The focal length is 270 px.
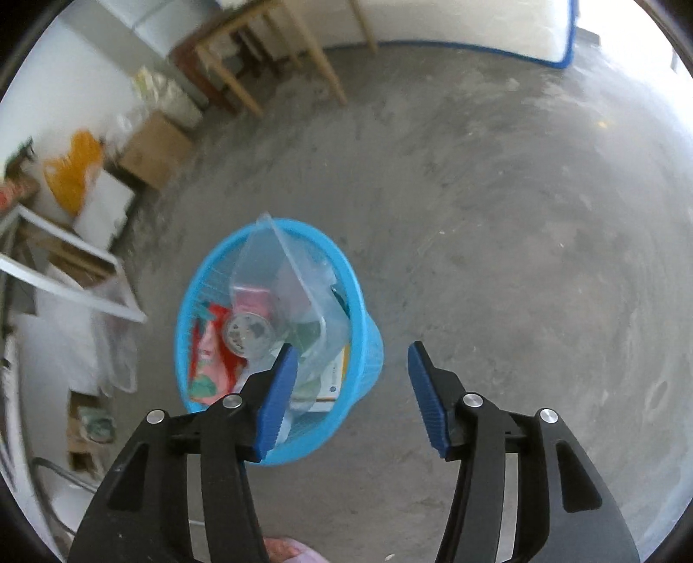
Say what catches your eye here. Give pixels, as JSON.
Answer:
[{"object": "can", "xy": [250, 332]}, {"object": "clear container", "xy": [282, 277]}]

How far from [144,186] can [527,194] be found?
167.7cm

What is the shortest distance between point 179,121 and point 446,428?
1556 mm

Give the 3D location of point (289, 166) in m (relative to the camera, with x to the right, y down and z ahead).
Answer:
(-0.170, -0.316, 0.649)

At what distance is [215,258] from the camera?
1.100 ft

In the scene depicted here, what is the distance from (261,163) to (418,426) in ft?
2.521

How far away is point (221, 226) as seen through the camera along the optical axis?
2.229 feet

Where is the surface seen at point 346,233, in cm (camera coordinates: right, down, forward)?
(-1.4, -10.1, 52.1)

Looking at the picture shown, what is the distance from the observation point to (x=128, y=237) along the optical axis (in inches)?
39.27

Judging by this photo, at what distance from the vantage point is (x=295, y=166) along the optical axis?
2.102 feet

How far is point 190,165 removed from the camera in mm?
917

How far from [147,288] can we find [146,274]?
78mm

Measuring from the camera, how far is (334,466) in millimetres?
393

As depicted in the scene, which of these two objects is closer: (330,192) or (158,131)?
(330,192)

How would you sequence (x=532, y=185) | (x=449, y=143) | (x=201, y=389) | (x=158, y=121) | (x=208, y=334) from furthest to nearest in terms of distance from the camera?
1. (x=158, y=121)
2. (x=449, y=143)
3. (x=532, y=185)
4. (x=208, y=334)
5. (x=201, y=389)

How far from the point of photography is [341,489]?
0.374 metres

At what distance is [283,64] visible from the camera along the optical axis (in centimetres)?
94.5

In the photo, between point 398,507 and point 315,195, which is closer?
point 398,507
